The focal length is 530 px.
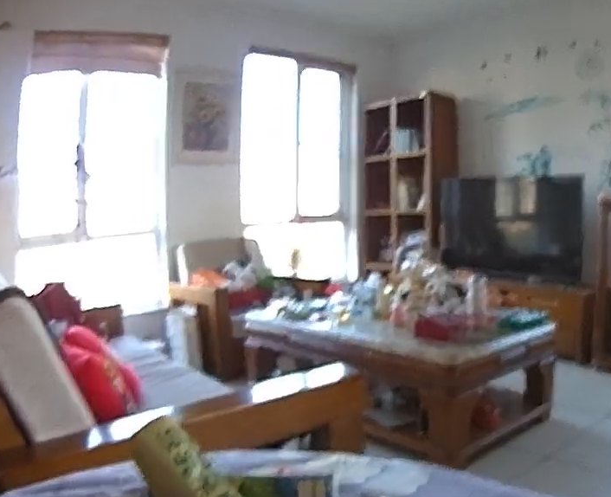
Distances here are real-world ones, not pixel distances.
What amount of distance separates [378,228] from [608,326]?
2215 mm

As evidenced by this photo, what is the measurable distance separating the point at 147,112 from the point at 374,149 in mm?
2005

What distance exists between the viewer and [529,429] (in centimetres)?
207.0

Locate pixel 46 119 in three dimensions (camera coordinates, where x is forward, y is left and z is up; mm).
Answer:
(3165, 1709, 907)

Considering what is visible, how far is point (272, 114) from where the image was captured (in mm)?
4197

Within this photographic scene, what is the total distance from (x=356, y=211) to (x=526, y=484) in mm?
3331

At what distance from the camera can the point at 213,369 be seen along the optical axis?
9.861 feet

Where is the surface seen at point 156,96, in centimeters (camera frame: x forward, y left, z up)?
(362.0, 107.9, 109.6)

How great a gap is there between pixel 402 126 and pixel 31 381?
3960 mm

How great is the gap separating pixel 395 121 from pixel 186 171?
1.788m

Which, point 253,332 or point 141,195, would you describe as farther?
point 141,195

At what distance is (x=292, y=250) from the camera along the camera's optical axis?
4305mm

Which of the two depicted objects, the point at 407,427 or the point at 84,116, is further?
the point at 84,116

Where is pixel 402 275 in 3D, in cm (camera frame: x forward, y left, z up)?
(268.4, -49.0, -13.6)

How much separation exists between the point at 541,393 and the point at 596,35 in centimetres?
273.2

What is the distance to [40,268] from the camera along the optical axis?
10.377 ft

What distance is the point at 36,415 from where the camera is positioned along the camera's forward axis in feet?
2.878

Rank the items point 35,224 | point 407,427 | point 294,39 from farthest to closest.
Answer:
point 294,39, point 35,224, point 407,427

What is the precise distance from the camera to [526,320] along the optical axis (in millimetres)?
2133

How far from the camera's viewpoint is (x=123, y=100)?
136.95 inches

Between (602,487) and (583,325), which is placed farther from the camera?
(583,325)

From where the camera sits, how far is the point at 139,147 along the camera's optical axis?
3.562 meters

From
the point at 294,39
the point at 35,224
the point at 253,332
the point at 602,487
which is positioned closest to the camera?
the point at 602,487
